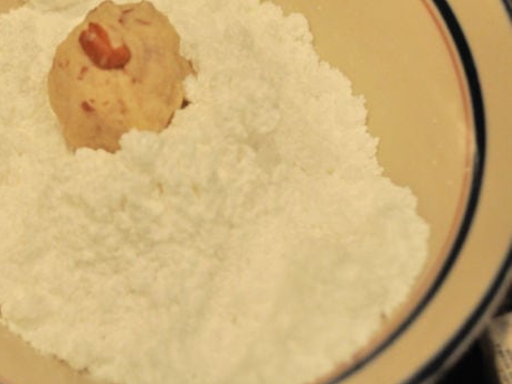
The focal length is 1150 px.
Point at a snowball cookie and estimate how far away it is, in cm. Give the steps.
Location: (116, 75)
Edges: (67, 142), (162, 13)
Span in the image = √((162 − 67)² + (142 − 13)²) = 160 px
Real span ≈ 3.2 cm
Depth = focal length × real span ÷ span in the image = 1150 × 3.2 ÷ 160 = 23.0 cm
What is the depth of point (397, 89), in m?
0.24
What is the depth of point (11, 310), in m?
0.22
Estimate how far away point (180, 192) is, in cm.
21.4
